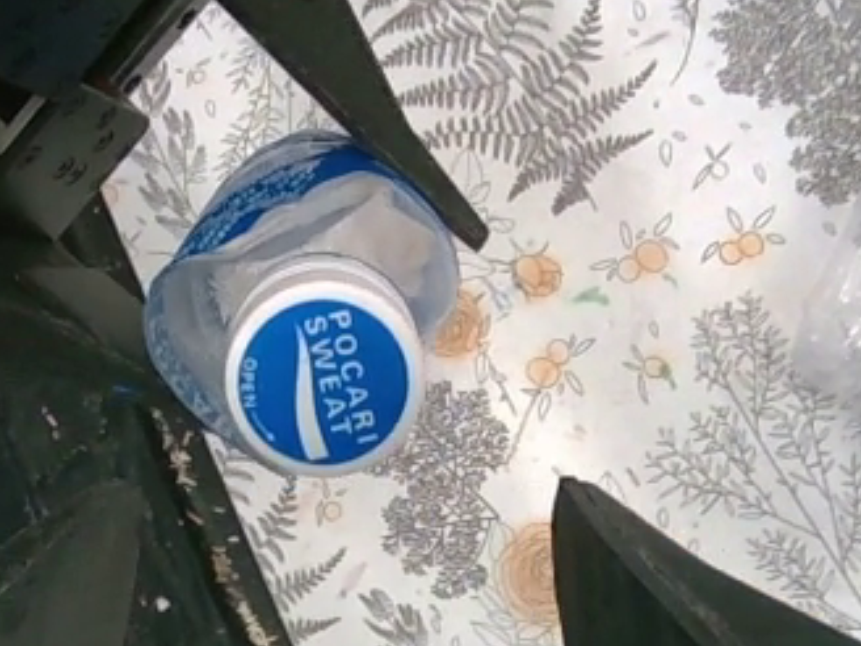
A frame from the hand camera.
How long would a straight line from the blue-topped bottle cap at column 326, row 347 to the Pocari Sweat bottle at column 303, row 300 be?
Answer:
0.7 centimetres
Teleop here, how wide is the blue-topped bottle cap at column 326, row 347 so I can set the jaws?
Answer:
2.8 centimetres
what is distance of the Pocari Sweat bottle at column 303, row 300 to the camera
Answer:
14.5 centimetres
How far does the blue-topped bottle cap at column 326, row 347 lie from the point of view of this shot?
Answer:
14.6 centimetres
